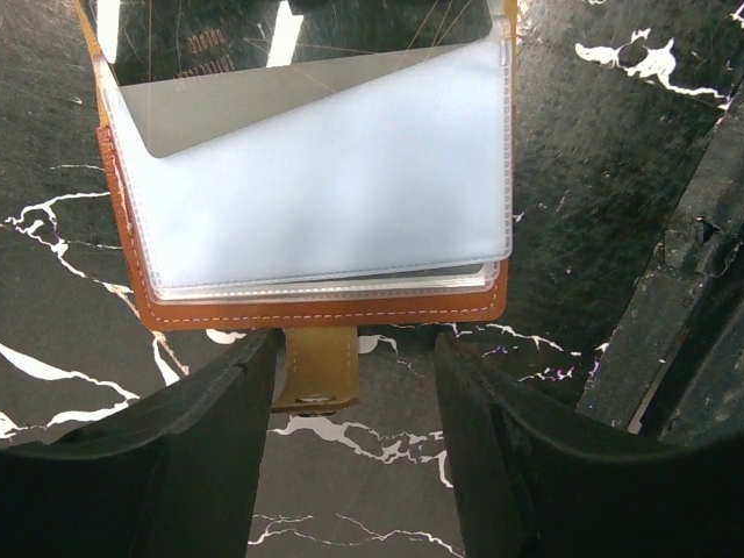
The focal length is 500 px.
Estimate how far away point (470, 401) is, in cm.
10.1
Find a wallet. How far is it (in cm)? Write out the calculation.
Position in the image: (305, 116)
Edge pixels: (105, 165), (510, 165)
Size in the image = 510 - 105 = 405 px
Actual size: about 10.0 cm
Distance from the camera = focal length * actual size / size in the image = 500 * 10.0 / 405 = 12.3 cm
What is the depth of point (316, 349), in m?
0.142
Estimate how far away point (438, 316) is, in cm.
13.7
